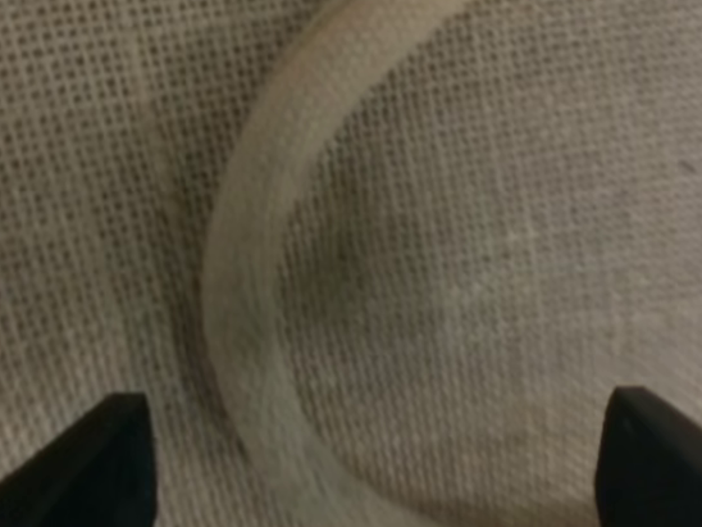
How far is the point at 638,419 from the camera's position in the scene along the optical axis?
0.109 m

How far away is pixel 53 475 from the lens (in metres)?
0.095

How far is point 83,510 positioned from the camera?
3.81 inches

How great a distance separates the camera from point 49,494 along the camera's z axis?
3.57 inches

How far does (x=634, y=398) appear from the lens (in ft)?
0.379

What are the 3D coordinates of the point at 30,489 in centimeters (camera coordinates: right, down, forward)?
(-3.7, 2.6, 9.2)

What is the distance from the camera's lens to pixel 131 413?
0.368 feet

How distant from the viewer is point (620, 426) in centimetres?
11.5

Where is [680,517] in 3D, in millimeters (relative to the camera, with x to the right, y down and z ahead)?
(41, 32, 98)

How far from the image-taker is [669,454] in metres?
0.100

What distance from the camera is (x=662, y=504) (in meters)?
0.103
